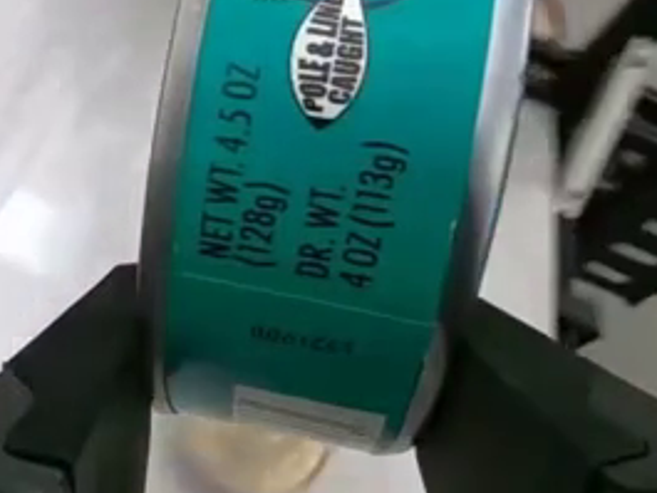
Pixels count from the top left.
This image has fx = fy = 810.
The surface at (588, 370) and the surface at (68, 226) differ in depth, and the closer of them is the surface at (588, 370).
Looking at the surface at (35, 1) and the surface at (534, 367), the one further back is the surface at (35, 1).
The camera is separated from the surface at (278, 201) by 0.079 m.
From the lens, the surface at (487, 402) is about 0.081 m away.
